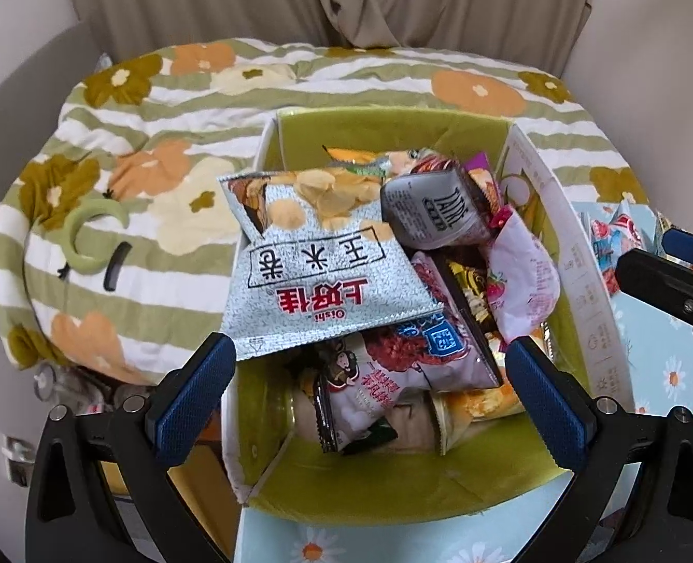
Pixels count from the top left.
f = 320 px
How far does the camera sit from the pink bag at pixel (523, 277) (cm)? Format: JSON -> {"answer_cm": 20.0}
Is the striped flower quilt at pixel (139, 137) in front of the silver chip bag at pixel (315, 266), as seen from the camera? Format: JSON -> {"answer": false}
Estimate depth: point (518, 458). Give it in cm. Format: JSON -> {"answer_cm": 17.0}
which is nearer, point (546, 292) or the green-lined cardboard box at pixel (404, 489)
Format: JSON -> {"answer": "green-lined cardboard box at pixel (404, 489)"}
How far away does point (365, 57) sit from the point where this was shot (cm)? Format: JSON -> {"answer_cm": 84.3}
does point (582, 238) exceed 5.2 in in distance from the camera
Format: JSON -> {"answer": true}
